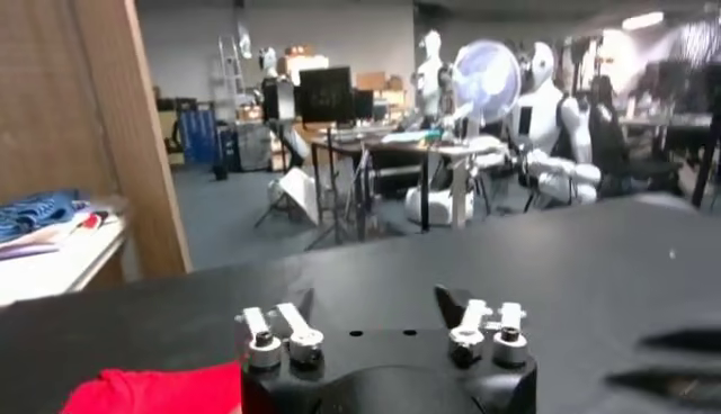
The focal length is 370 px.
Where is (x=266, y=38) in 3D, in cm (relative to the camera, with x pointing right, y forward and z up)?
(-168.8, 656.4, 301.8)

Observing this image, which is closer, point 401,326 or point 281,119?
point 401,326

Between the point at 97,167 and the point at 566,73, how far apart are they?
255.4 cm

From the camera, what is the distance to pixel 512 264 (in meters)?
0.55

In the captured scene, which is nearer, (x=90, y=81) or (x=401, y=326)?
(x=401, y=326)

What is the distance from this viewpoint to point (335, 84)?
216.6 cm

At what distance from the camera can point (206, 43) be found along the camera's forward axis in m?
6.51

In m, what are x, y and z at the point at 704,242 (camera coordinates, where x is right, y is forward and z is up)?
(0.550, 0.587, -0.055)

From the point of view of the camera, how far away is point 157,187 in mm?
942

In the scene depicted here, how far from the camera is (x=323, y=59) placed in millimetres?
6645

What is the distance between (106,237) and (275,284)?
0.54 m

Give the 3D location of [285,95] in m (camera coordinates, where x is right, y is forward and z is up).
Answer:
(-0.592, 2.895, 0.886)

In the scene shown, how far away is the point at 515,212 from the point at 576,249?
2795 millimetres

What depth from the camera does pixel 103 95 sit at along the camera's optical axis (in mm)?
1100

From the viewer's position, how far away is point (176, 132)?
6897mm

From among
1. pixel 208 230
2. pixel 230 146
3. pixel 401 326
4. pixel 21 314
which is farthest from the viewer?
pixel 230 146

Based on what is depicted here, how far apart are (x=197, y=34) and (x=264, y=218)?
4.72m

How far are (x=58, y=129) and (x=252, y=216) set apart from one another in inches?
100.15

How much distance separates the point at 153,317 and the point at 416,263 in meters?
0.36

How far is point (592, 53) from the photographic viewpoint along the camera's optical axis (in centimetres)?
222.2

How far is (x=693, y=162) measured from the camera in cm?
295.4

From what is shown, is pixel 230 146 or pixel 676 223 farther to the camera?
pixel 230 146

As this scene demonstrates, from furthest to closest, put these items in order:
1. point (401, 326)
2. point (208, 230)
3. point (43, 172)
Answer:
point (208, 230) → point (43, 172) → point (401, 326)
